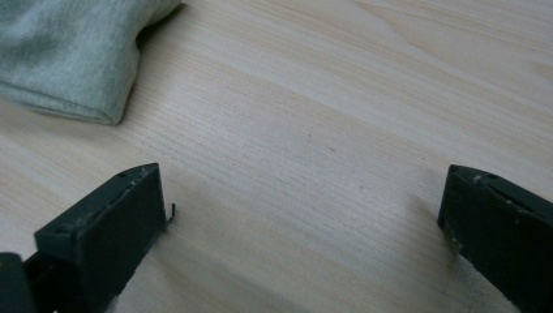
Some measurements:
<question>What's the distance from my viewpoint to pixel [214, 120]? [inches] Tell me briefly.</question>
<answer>The estimated depth of pixel [214, 120] from the camera is 4.5 in.</answer>
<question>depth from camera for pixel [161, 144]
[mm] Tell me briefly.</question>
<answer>The distance from the camera to pixel [161, 144] is 111 mm.</answer>
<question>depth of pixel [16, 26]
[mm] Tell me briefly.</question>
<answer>Relative to the camera, pixel [16, 26] sits at a depth of 101 mm.</answer>
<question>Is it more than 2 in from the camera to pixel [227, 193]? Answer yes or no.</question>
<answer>Yes</answer>
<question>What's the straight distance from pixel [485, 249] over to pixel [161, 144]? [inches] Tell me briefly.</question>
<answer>The vector from pixel [485, 249] to pixel [161, 144] has a length of 4.3 in.</answer>
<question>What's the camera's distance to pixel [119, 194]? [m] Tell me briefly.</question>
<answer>In camera coordinates, pixel [119, 194] has a depth of 0.065 m.</answer>
